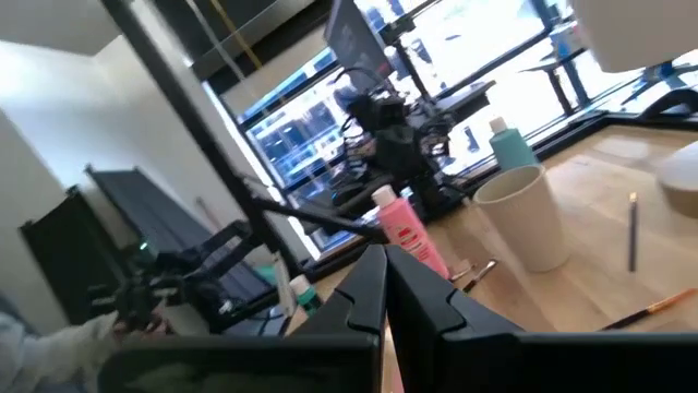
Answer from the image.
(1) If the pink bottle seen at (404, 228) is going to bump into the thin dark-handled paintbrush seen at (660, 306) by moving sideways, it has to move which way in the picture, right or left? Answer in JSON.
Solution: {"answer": "right"}
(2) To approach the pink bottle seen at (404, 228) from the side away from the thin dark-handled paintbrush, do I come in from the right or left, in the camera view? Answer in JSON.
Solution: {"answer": "left"}
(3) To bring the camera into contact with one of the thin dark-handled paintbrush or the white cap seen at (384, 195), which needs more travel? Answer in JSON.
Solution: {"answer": "the white cap"}
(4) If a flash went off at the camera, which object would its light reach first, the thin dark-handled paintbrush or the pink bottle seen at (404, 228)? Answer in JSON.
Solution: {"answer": "the thin dark-handled paintbrush"}
